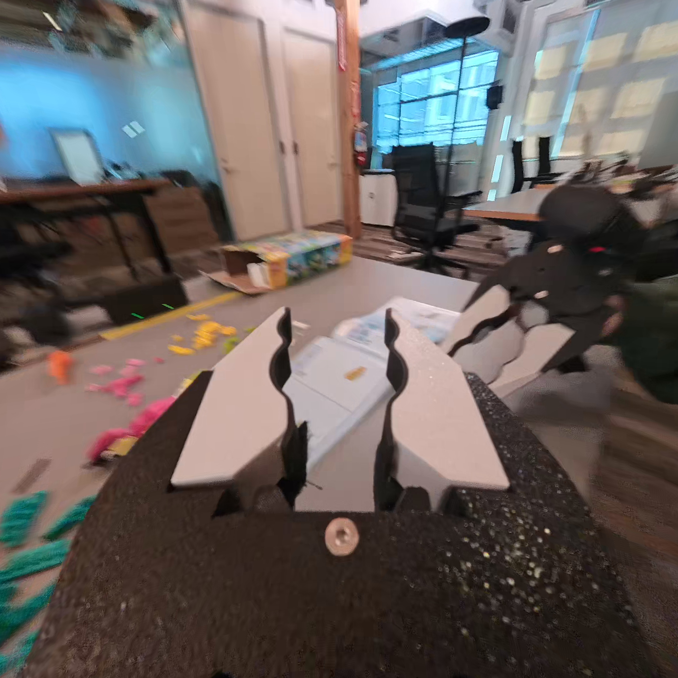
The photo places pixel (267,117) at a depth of 3.85 meters.
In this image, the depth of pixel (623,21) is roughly 4.23 meters.
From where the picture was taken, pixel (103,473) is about 0.25 meters away.
